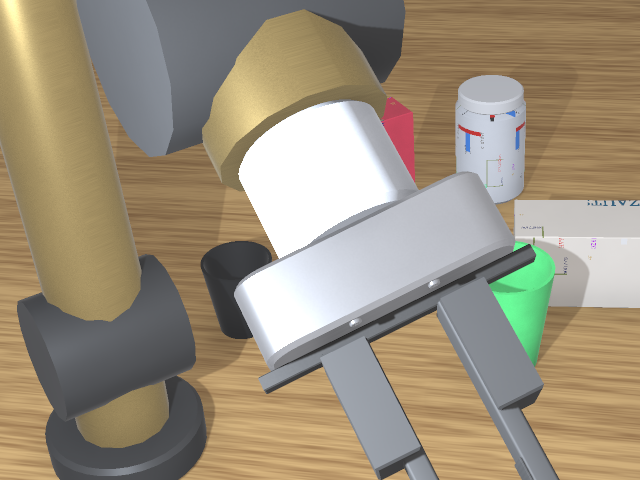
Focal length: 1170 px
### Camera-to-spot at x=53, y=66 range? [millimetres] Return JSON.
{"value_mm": 813}

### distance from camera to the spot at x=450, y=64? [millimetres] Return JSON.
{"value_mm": 1601}

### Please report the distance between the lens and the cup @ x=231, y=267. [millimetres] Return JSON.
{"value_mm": 1140}

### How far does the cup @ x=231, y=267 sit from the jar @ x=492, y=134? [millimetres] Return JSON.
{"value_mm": 319}

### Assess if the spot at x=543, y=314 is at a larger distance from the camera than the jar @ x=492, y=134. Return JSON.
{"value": false}

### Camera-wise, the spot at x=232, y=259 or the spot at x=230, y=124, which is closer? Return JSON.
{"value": "spot at x=230, y=124"}

